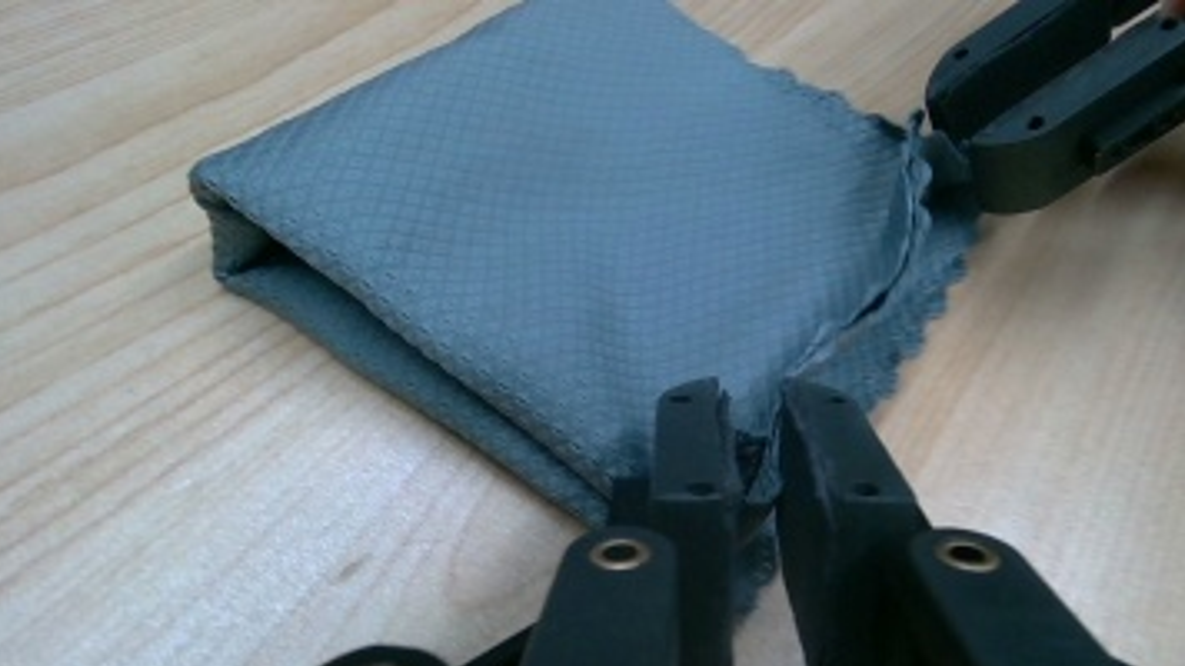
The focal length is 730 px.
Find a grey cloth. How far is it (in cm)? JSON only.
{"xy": [577, 221], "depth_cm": 13.1}
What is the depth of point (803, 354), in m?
0.126
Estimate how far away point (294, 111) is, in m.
0.151
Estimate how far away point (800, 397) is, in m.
0.097
